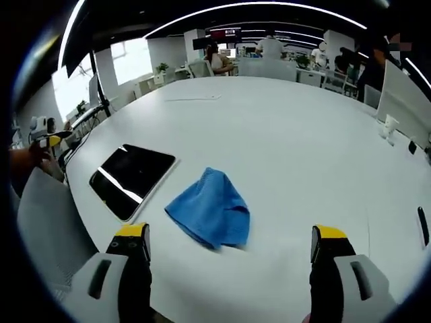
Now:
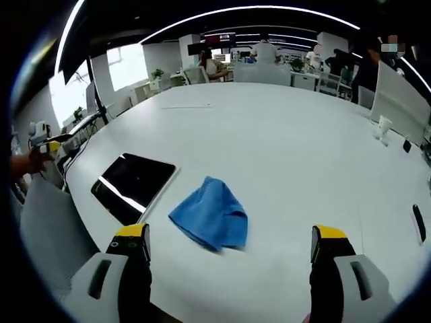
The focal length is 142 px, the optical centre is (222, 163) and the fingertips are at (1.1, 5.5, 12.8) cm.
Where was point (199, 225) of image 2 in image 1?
[198, 220]
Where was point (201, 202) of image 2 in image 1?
[200, 194]
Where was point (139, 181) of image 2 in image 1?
[140, 174]
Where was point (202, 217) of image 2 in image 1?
[201, 211]
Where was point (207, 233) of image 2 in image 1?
[206, 230]
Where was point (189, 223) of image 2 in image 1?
[187, 218]
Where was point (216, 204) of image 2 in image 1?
[216, 198]
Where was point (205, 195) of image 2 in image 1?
[205, 187]
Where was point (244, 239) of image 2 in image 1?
[245, 237]
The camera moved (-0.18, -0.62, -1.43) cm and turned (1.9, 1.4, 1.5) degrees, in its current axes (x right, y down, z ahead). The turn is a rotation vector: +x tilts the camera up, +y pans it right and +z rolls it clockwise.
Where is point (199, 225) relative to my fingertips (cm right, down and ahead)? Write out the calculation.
Same point in image 1: (198, 220)
Lens distortion: small
Corrected for the turn = (198, 220) rotated by (-1.9, -1.4, -1.5) degrees = (196, 226)
Parallax in x = 196 - 199 = -3 px, too small to triangulate
Depth by eye ~ 16.5 cm
Right of the camera ~ -2.9 cm
Down from the camera ~ 7.8 cm
Offset = (right, down, depth) - fingertips = (-2.9, 7.8, 16.5) - (1.1, 5.5, 12.8) = (-4.0, 2.3, 3.7) cm
Between the fingers? no
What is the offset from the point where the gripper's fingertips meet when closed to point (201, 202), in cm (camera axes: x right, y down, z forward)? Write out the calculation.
Same point in image 1: (200, 194)
Lens distortion: small
Corrected for the turn = (200, 194) rotated by (-1.9, -1.4, -1.5) degrees = (197, 200)
Parallax in x = 197 - 201 = -4 px, too small to triangulate
Depth by eye ~ 19.4 cm
Right of the camera ~ -3.1 cm
Down from the camera ~ 5.5 cm
Offset = (right, down, depth) - fingertips = (-3.1, 5.5, 19.4) - (1.1, 5.5, 12.8) = (-4.2, 0.0, 6.6) cm
Between the fingers? no
